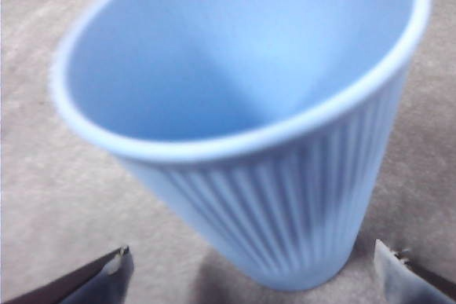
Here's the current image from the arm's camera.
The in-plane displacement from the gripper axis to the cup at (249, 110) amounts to 0.3 cm left and 5.0 cm up.
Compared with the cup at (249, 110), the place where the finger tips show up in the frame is lower.
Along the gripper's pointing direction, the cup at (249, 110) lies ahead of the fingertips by 2.6 cm.
